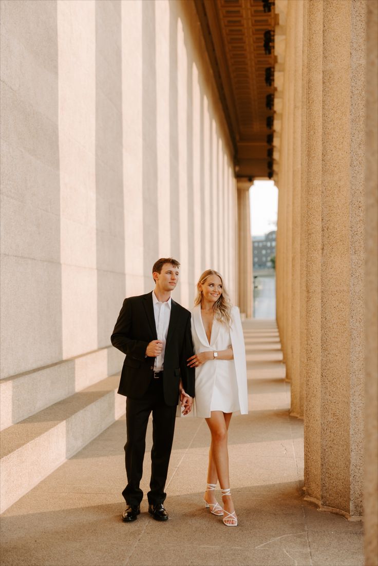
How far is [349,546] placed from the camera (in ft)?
16.5

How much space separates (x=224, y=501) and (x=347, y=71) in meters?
3.88

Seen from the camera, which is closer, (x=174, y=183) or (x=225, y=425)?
(x=225, y=425)

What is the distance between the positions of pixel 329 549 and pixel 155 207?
1421 centimetres

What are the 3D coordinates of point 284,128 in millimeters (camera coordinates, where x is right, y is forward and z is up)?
(3301, 22547, 5365)

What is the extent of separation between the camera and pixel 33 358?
8.79 metres

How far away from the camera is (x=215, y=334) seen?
568 cm

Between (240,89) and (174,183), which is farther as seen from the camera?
(240,89)

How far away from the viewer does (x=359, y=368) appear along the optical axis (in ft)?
18.6

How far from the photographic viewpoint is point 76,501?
20.3ft

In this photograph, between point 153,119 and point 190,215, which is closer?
point 153,119

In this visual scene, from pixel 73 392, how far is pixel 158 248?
9.45m

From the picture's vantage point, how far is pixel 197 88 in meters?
29.1

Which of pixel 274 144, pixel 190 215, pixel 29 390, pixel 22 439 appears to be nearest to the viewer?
pixel 22 439

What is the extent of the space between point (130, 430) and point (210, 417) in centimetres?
69

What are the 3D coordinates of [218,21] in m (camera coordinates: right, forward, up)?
(1.42, 31.77, 12.77)

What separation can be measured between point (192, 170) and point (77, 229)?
55.4 ft

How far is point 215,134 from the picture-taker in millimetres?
37625

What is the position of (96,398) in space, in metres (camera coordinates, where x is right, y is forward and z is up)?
(-1.35, 9.52, -1.69)

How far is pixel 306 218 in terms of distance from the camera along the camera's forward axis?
664cm

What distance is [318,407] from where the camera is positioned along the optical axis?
241 inches

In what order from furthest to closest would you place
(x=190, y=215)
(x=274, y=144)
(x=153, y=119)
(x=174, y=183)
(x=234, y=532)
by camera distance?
1. (x=274, y=144)
2. (x=190, y=215)
3. (x=174, y=183)
4. (x=153, y=119)
5. (x=234, y=532)

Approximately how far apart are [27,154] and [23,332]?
2.39 m
